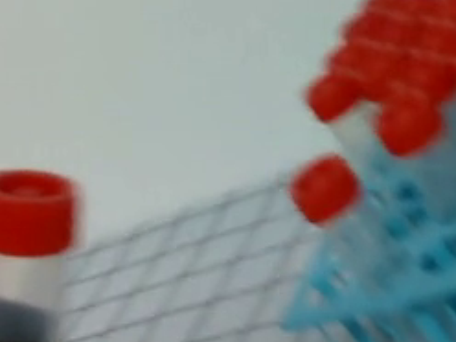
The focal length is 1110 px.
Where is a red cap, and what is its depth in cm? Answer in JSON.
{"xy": [322, 190], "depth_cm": 43.0}
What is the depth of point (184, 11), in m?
0.69
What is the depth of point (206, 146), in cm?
73.7
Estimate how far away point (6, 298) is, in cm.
30.4
